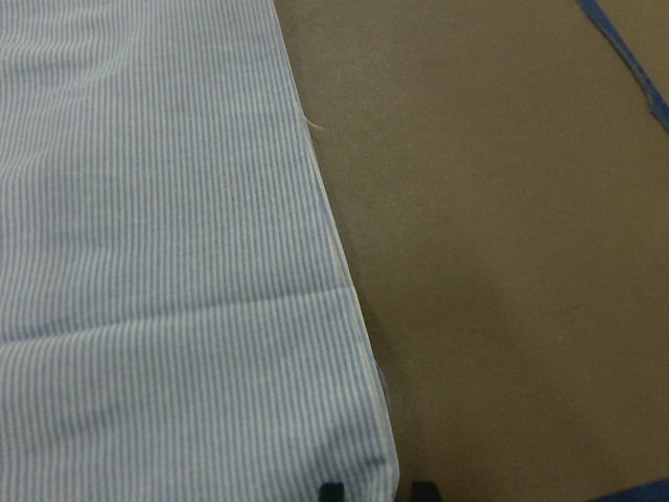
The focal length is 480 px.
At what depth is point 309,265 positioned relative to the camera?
0.184 meters

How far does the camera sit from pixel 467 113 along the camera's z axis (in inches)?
8.61

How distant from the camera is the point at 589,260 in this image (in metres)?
0.188

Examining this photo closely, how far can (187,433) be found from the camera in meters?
0.159

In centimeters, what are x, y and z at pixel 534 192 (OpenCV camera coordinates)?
(8.3, -2.3, 20.1)

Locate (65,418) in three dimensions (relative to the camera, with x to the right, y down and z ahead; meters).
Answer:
(-0.091, 0.057, 0.161)

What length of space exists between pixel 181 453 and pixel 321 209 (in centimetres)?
10.2

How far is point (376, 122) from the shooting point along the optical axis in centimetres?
21.7

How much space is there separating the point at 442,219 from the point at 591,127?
3.32 inches

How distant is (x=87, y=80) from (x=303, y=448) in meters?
0.192

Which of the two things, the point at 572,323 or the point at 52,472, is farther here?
the point at 572,323

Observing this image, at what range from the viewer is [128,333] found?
0.175m

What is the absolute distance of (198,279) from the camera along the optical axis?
0.600ft

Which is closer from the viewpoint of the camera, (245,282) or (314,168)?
(245,282)

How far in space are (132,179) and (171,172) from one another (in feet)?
0.054

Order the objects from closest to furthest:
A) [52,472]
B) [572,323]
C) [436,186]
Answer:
[52,472] < [572,323] < [436,186]

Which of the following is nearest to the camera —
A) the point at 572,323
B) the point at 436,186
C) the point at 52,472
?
the point at 52,472

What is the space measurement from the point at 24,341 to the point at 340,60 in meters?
0.179

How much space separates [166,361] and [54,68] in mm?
158

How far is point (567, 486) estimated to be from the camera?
0.506ft

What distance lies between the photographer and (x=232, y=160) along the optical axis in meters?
0.206

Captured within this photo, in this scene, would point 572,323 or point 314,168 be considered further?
point 314,168

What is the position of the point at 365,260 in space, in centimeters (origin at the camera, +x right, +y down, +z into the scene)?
(1.1, 0.4, 18.8)
